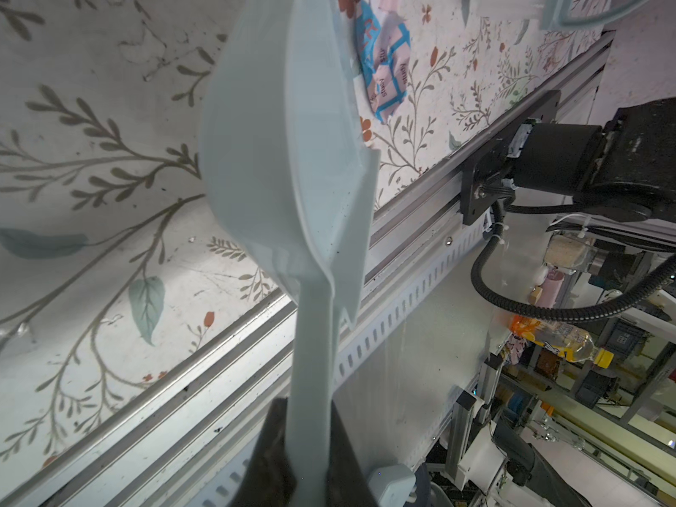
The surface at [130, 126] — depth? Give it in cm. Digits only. 9.6
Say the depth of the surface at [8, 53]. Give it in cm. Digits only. 7.0
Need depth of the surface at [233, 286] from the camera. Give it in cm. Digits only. 15.0
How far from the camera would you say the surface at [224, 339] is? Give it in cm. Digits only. 15.8
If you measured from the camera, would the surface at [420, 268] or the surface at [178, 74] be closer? surface at [178, 74]
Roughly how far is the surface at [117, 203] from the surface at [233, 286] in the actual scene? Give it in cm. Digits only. 6.7
